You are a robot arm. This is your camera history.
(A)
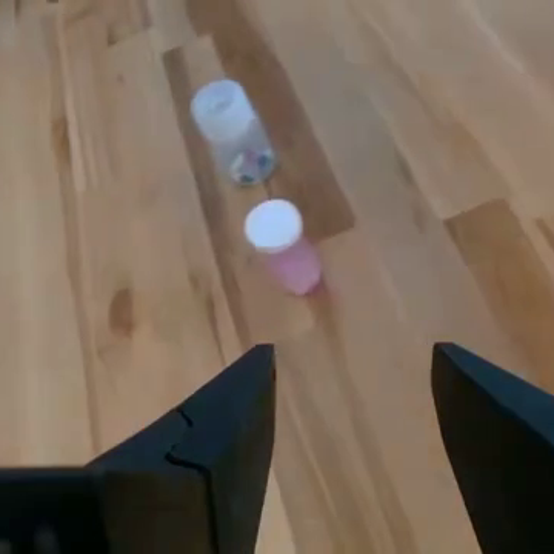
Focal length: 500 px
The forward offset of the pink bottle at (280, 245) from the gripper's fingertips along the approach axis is 0.13 m.
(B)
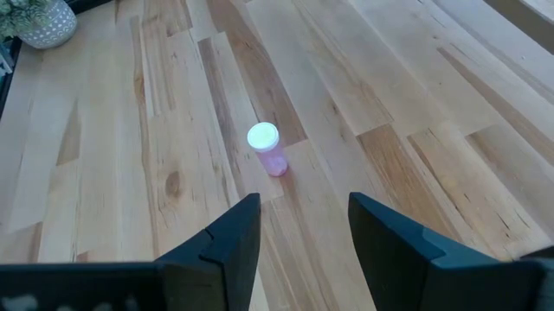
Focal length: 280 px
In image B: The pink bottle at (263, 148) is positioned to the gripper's left.
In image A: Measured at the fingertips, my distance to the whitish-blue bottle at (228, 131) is 0.21 m.
